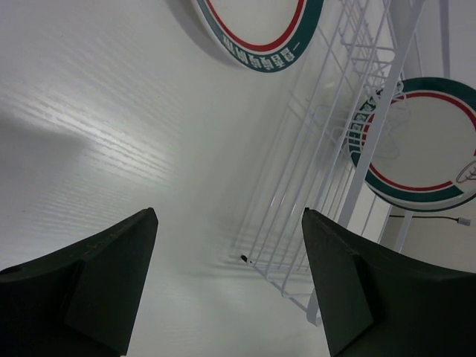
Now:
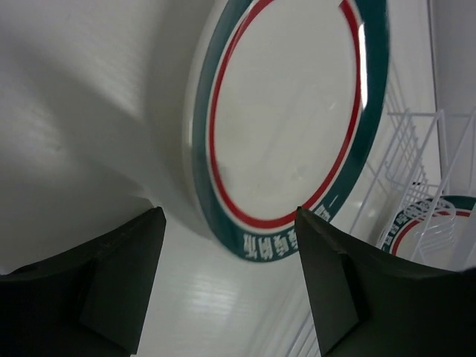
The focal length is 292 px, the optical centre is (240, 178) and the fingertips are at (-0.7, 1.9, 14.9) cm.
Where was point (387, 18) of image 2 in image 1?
out of view
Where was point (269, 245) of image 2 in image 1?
[245, 56]
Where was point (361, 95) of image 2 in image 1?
out of view
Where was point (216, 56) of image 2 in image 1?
out of view
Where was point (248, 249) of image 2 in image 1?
[227, 45]
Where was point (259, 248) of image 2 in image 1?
[236, 51]
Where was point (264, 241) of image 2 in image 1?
[240, 51]
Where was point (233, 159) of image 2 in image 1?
out of view
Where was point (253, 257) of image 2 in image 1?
[232, 52]
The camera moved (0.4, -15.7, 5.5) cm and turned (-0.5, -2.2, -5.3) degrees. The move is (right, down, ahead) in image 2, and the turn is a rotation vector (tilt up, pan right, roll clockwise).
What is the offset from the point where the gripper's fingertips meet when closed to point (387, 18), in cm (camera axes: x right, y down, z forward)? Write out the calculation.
Same point in image 1: out of view, so can't triangulate
Estimated depth ≈ 22.0 cm
Right of the camera ≈ 11.2 cm
Down from the camera ≈ -12.2 cm
Offset = (right, down, depth) − fingertips = (11.2, -12.2, 22.0) − (-0.7, 1.9, 14.9) = (11.9, -14.1, 7.1) cm
Between the fingers? no
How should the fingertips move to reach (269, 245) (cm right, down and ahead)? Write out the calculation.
Same point in image 1: (245, 56)
Lens distortion: small
With the camera's turn undone = (245, 56) rotated by (0.5, 2.2, 5.3) degrees = (268, 54)
Disparity in y = 54 − 245 = -191 px
Pixels from centre = 54 − 178 = -124 px
Depth = (focal length × move down − pixels from centre × move ahead) / disparity = (292 × (-15.7) − (-124) × 5.5) / (-191) = (-4584.4 − (-682)) / (-191) = -3902.4 / (-191) = 20.4 cm
Right of the camera = (x − centre x) × depth / focal length = (269 − 240) × 20.4 / 292 = 2.0 cm
Down from the camera = (y − centre y) × depth / focal length = (245 − 178) × 20.4 / 292 = 4.7 cm
Offset = (right, down, depth) − fingertips = (2.0, 4.7, 20.4) − (-0.7, 1.9, 14.9) = (2.7, 2.8, 5.5) cm
Between the fingers? no
